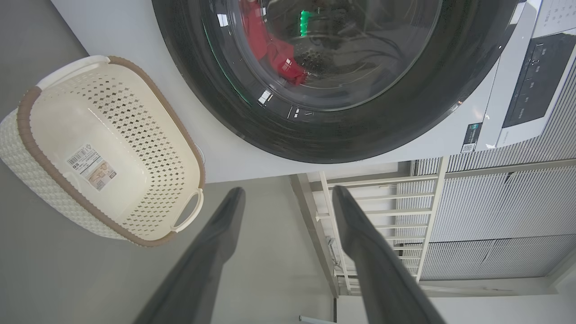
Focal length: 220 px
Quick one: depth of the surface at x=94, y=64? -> The range from the camera to the surface at x=94, y=64 is 31.3 centimeters.
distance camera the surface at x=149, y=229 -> The surface at x=149, y=229 sits 40.5 centimeters from the camera.
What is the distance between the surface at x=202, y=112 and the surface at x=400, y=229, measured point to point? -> The real-world distance between the surface at x=202, y=112 and the surface at x=400, y=229 is approximately 203.4 centimeters.
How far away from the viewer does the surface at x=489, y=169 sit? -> Relative to the camera, the surface at x=489, y=169 sits at a depth of 142.3 centimeters.
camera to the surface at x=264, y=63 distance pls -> The range from the camera to the surface at x=264, y=63 is 41.7 centimeters.
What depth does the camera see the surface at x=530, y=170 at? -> The z-distance from the camera to the surface at x=530, y=170 is 137.7 centimeters.
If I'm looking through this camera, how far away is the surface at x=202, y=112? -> The camera depth at the surface at x=202, y=112 is 45.8 centimeters.
